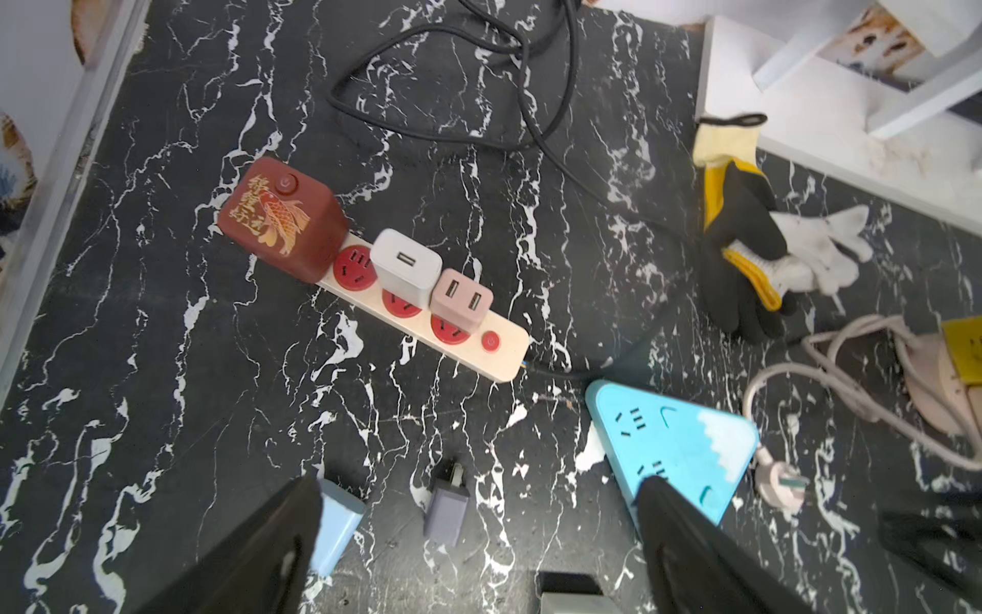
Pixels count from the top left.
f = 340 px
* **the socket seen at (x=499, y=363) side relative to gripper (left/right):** right
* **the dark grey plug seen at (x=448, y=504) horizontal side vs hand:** left
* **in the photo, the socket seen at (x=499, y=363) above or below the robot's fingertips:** above
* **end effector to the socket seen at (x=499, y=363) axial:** 16.7 centimetres
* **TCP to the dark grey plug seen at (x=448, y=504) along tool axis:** 10.2 centimetres
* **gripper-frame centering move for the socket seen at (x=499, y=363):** right 1.6 centimetres and down 8.2 centimetres
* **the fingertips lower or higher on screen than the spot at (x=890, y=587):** higher
